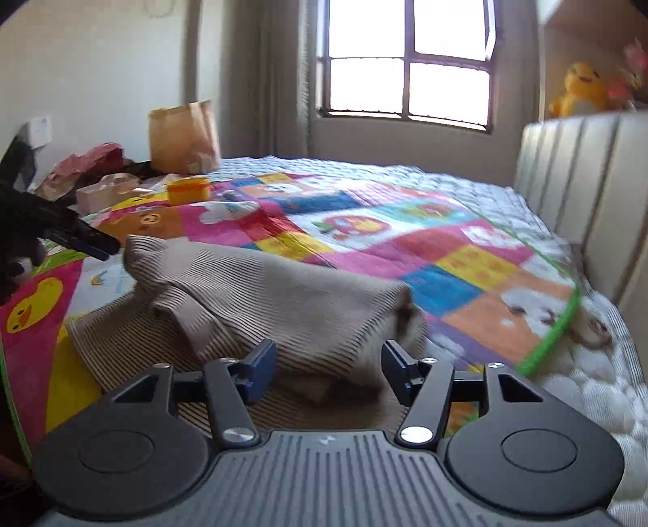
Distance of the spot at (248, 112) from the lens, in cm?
The z-distance from the camera to the spot at (248, 112) is 228 centimeters.
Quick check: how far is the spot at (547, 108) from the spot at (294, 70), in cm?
distance from the spot at (547, 108) to the spot at (294, 70) is roughly 186 centimeters
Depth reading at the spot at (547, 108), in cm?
The spot at (547, 108) sits 93 centimeters from the camera.
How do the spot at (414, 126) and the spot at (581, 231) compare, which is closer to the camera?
Of the spot at (414, 126) and the spot at (581, 231), nearest the camera position is the spot at (581, 231).
